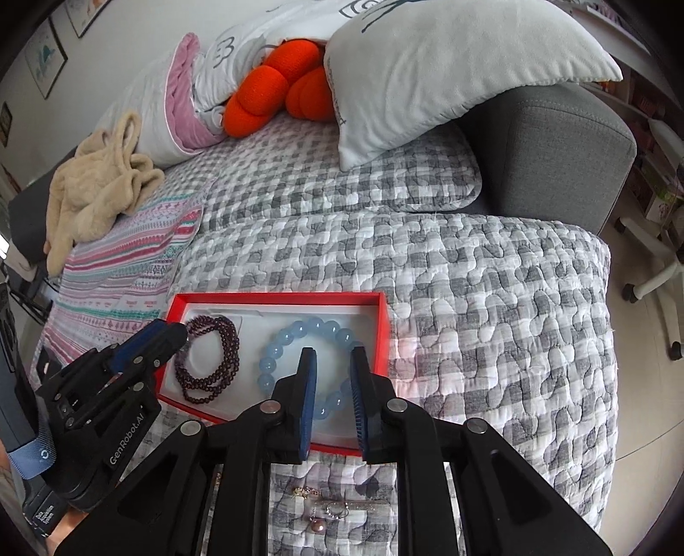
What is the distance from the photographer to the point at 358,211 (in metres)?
0.307

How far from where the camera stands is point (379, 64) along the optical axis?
21.8 cm

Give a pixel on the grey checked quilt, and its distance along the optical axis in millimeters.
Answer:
(492, 308), 184 millimeters

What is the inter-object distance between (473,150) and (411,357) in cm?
31.7

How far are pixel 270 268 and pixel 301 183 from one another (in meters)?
0.161

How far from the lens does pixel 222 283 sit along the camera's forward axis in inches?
10.91

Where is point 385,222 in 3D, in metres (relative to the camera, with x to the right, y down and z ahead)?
(0.054, -0.070, 0.268)

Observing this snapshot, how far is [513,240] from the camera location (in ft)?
0.675

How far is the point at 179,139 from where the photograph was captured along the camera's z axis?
0.588 m

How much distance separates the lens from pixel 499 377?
0.157 metres

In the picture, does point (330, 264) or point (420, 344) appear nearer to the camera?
point (420, 344)

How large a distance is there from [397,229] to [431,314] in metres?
0.099

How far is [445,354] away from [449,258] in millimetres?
87

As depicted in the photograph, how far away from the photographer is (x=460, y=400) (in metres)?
0.157

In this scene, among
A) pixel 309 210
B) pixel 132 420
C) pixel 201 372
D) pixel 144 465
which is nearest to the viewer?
pixel 144 465

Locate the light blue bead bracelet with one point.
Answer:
(291, 338)

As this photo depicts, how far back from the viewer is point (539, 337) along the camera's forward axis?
0.157 m

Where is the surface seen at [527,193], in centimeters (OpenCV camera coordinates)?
(21.3, -10.5, 21.9)
